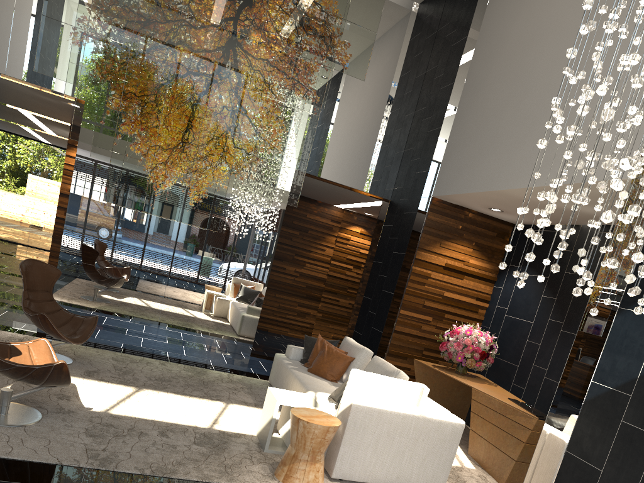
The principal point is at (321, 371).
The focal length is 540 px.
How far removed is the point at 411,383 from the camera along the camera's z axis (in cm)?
454

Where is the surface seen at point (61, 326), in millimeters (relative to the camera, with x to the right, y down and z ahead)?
(-2636, -462, 5484)

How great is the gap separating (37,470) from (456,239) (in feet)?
18.9

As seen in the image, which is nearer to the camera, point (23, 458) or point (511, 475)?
point (23, 458)

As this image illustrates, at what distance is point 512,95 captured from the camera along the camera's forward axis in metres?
5.68

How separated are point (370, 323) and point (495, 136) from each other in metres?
3.11

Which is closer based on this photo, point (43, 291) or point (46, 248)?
point (43, 291)

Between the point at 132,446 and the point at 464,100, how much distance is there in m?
5.65

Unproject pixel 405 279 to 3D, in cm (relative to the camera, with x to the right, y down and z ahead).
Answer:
(112, -123, 723)

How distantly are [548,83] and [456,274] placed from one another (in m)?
2.62

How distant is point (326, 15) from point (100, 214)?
12.3ft

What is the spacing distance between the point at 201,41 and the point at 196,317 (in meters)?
3.47

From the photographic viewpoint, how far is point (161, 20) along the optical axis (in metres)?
6.04

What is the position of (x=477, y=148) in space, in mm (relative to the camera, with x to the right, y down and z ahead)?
(1756, -2527, 6143)

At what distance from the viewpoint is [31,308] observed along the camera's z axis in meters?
5.29

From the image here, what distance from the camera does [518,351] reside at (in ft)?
22.3

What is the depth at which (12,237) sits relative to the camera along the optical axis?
589 inches

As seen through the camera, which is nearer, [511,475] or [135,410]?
[135,410]

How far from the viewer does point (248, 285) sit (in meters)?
7.98

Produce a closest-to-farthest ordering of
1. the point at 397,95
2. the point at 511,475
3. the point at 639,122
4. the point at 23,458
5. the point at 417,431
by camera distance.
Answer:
the point at 639,122 → the point at 23,458 → the point at 417,431 → the point at 511,475 → the point at 397,95

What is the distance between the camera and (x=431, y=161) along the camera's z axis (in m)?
7.18

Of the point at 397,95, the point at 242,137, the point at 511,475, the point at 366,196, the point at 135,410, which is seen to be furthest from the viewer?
the point at 366,196

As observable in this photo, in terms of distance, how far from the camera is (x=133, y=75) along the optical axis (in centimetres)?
610
